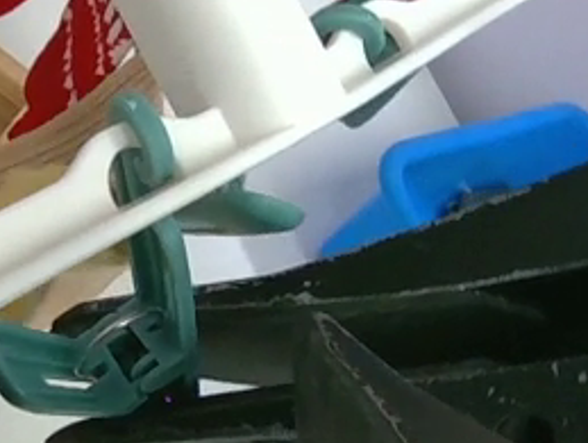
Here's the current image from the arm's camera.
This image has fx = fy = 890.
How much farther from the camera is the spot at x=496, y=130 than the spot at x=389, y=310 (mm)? around 584 millimetres
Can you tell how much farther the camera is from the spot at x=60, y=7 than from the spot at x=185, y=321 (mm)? around 518 millimetres
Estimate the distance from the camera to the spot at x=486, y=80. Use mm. around 950 millimetres
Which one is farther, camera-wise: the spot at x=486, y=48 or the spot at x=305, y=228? the spot at x=486, y=48
